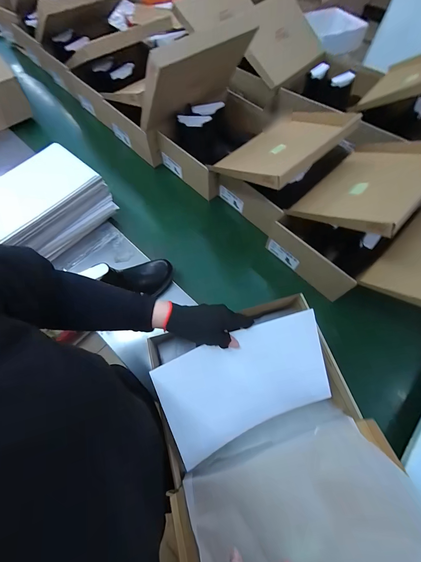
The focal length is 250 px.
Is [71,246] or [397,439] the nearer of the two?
[397,439]

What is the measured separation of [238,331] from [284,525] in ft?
0.912

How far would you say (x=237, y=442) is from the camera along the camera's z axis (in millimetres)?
458

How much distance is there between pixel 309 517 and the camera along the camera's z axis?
35.0 centimetres

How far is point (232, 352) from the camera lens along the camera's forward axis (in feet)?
1.397

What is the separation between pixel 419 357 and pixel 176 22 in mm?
1393

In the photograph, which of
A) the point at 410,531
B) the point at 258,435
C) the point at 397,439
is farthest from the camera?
the point at 397,439

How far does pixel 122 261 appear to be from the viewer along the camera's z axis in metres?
0.705

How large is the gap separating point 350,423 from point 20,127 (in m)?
1.515

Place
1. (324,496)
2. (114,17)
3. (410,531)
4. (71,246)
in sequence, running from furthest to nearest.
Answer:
(114,17), (71,246), (324,496), (410,531)

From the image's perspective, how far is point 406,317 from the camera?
2.006 ft

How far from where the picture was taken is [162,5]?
1.184m

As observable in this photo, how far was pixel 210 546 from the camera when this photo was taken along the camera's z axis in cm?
34.2

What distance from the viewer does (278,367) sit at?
0.455m

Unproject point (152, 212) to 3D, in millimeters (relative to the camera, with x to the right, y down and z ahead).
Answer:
(-198, -235, 838)

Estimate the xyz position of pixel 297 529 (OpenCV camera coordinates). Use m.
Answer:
(0.123, 0.348, 0.344)

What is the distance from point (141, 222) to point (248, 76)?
0.630 meters

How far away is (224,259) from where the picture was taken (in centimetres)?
80.3

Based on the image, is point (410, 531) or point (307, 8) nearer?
point (410, 531)

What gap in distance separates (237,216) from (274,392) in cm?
55.1

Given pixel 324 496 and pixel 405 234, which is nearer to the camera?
pixel 324 496

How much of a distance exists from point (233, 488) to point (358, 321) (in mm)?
496

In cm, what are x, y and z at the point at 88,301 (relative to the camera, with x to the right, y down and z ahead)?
(-17.8, 3.0, 35.9)
